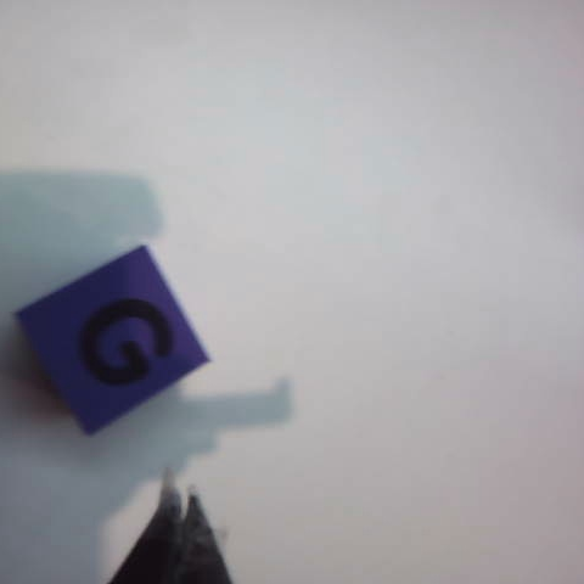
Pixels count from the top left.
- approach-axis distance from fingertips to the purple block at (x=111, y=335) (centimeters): 9.5
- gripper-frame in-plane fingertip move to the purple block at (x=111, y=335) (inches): left: 1.4, down: 1.3
